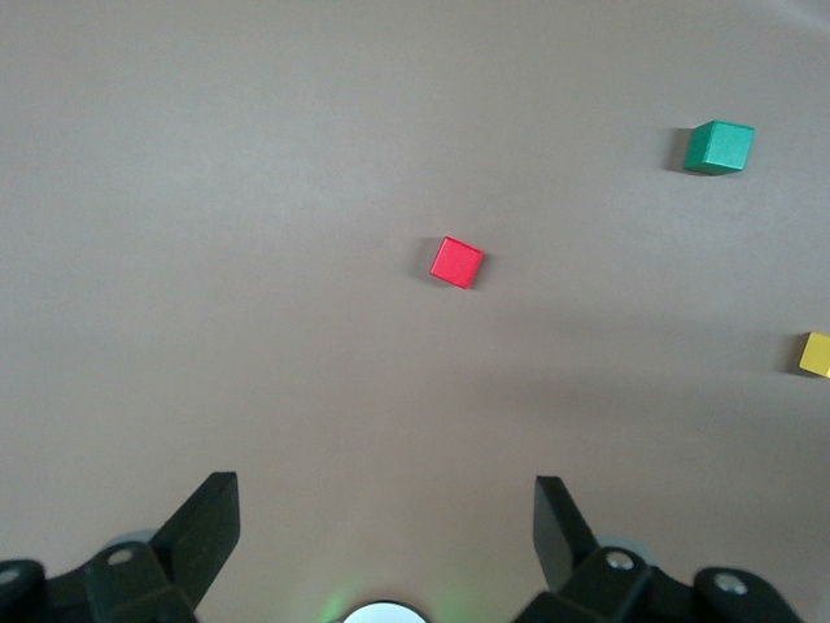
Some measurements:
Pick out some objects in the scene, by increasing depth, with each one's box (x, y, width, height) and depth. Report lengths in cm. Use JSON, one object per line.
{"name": "teal cube", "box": [683, 121, 72, 54], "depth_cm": 57.7}
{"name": "red cube", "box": [431, 236, 53, 53], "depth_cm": 60.8}

